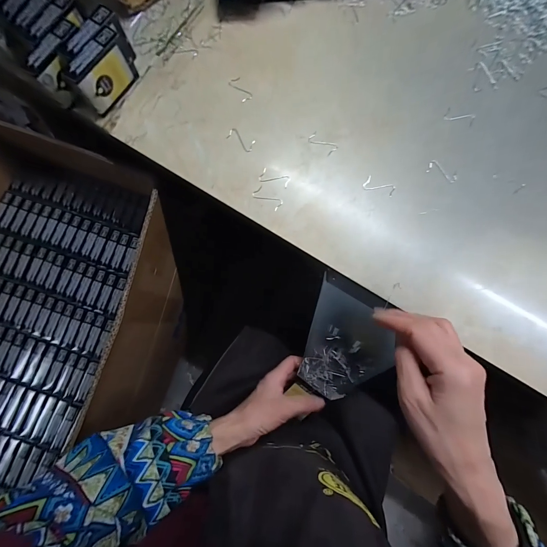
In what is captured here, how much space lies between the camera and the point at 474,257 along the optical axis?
320mm

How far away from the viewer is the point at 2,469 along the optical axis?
44.6 centimetres

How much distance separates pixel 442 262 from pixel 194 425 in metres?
0.337

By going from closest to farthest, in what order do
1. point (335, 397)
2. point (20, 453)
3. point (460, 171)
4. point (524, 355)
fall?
1. point (524, 355)
2. point (460, 171)
3. point (335, 397)
4. point (20, 453)

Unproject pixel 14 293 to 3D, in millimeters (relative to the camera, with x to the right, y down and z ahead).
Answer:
(-448, 35, 484)

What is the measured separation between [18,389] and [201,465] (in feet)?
1.296

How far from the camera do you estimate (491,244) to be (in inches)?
12.66

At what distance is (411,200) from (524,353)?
0.202 metres

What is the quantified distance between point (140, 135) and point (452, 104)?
1.240ft

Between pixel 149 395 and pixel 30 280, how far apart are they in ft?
0.977

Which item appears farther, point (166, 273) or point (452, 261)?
point (166, 273)

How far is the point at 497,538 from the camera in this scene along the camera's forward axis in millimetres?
203

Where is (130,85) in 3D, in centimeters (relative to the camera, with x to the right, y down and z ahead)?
(-17.6, -23.2, 34.6)

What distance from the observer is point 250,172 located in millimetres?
332

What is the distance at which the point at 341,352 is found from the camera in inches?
14.43

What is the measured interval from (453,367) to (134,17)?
20.83 inches

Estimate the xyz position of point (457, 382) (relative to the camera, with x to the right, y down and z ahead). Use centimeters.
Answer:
(13.2, 7.8, 20.1)

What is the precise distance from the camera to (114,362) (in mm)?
367

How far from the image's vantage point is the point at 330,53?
0.351 m

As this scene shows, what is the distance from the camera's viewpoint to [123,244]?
1.610 ft

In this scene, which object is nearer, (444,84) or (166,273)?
(444,84)

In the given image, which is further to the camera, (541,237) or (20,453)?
(20,453)

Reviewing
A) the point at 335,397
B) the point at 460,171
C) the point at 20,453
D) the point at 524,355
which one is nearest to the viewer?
the point at 524,355
